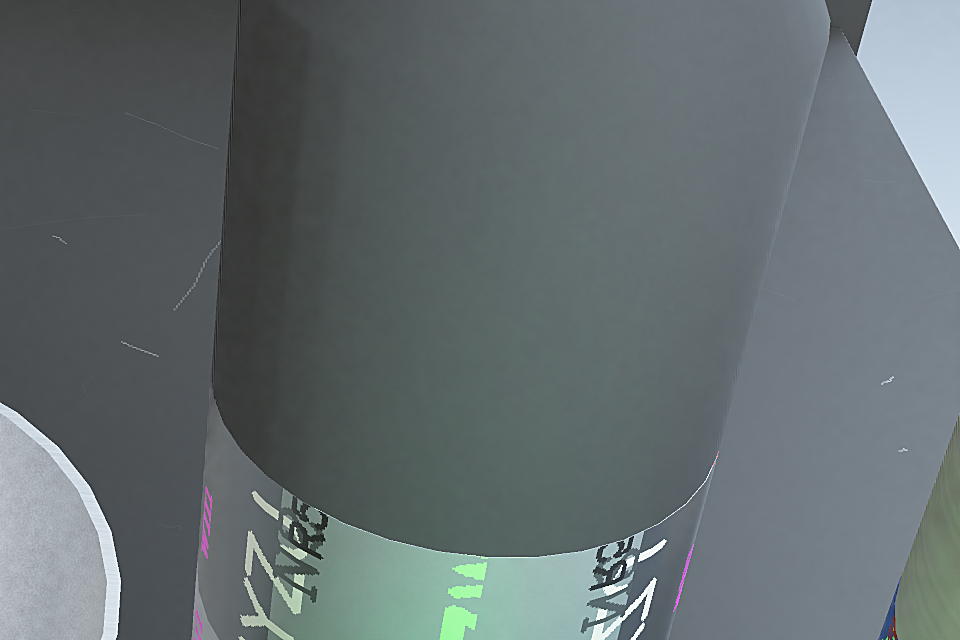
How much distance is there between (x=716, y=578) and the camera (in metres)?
0.525

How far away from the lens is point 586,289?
0.846 feet

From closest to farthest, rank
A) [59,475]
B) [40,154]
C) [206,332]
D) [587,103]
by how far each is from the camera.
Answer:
1. [587,103]
2. [59,475]
3. [206,332]
4. [40,154]

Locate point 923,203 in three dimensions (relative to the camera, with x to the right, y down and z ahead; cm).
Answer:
(17.3, -4.6, 72.7)

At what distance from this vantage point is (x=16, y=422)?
44.9 centimetres

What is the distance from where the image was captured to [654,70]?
243 millimetres

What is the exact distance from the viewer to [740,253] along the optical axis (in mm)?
272

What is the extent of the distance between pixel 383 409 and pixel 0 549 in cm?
20.8

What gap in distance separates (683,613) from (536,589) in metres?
0.230

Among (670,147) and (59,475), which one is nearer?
(670,147)

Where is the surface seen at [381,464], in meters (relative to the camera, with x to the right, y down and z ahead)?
(-0.015, 0.022, 0.277)

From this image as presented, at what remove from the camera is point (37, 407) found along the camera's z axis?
54.6cm

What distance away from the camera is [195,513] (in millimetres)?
517

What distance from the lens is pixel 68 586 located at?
0.427 m

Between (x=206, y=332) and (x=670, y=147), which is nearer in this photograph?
(x=670, y=147)

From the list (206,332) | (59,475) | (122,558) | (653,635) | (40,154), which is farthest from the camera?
(40,154)

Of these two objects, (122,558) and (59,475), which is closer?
(59,475)

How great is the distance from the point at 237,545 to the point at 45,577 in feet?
0.474

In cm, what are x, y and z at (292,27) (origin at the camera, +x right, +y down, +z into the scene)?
(-2.6, -4.0, 25.3)

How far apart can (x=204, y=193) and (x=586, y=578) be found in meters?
0.392

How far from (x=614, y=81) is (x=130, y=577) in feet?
0.956

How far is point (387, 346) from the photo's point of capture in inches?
10.47

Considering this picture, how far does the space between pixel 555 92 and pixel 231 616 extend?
0.121 meters
